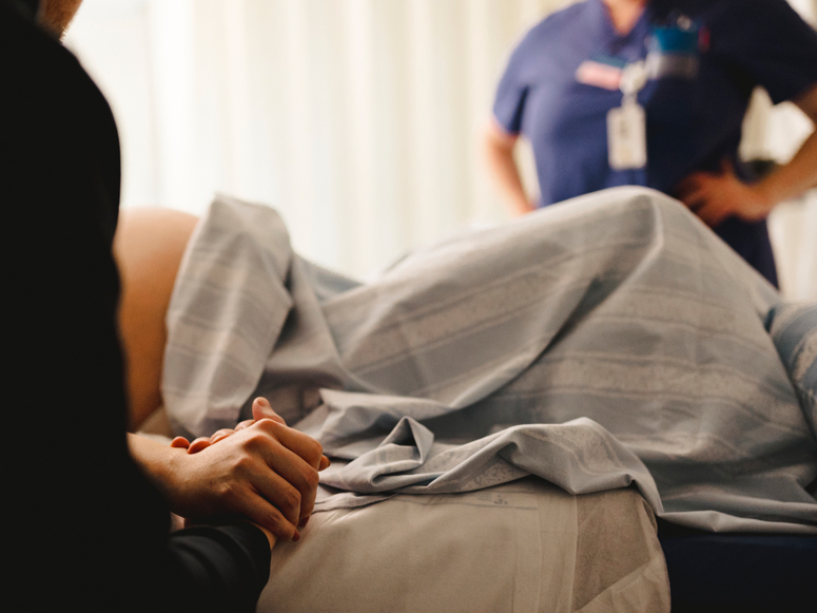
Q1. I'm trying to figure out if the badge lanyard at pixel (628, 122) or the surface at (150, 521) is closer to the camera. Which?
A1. The surface at (150, 521).

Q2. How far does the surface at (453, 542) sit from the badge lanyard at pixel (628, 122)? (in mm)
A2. Approx. 924mm.

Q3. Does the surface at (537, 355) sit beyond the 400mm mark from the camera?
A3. Yes.

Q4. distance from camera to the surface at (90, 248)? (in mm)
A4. Approx. 599mm.

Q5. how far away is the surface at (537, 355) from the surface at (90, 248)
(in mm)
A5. Approx. 573mm.

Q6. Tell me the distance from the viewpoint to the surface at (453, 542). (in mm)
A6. Approx. 817mm.

